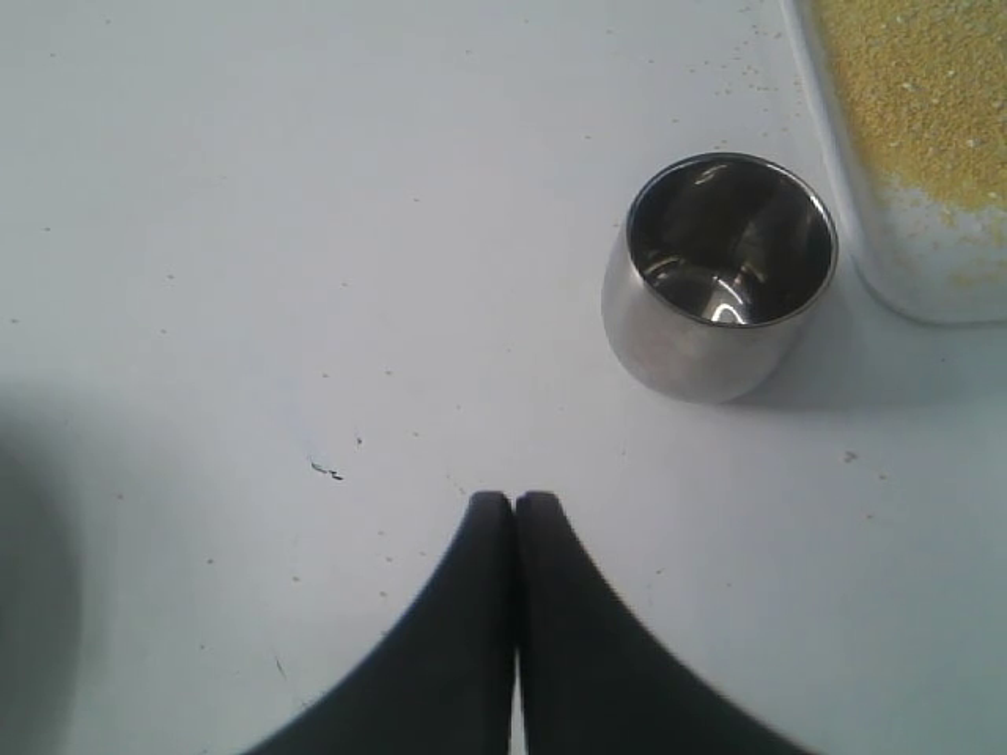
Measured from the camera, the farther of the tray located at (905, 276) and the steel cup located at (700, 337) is the tray.
